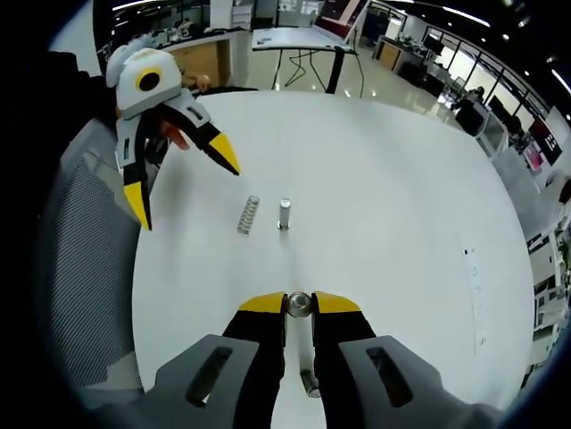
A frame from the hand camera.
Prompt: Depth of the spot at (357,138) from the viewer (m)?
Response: 0.368m

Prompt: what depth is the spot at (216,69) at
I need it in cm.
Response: 145.9cm

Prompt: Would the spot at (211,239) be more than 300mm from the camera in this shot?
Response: no

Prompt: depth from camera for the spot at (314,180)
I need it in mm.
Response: 296mm

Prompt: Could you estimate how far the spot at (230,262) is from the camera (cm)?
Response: 22.2cm

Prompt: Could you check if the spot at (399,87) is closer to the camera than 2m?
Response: no

